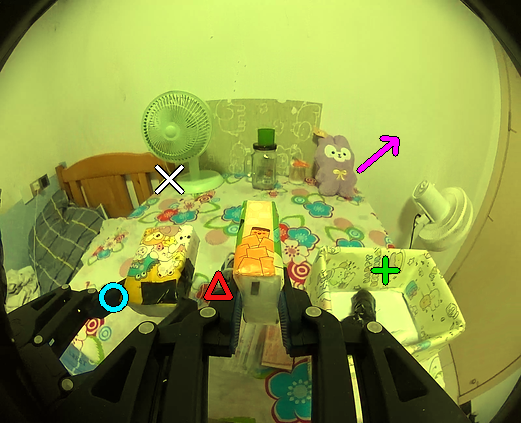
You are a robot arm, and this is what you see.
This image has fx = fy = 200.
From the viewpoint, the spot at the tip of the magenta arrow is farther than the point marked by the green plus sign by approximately 0.332 m.
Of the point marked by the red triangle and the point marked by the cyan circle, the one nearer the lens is the point marked by the cyan circle.
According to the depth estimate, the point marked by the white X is 0.735 m from the camera.
